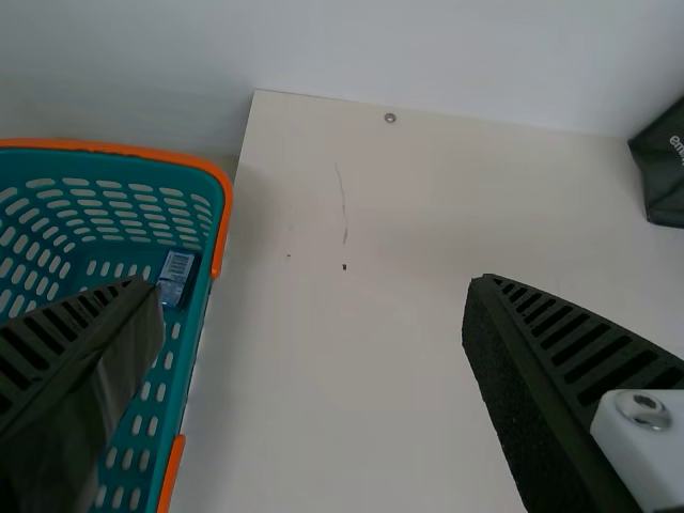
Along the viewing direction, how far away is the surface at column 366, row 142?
19.6 inches
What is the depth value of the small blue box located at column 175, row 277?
20.8 inches
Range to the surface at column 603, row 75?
18.2 inches
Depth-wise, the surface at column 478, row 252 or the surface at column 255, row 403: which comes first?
the surface at column 255, row 403
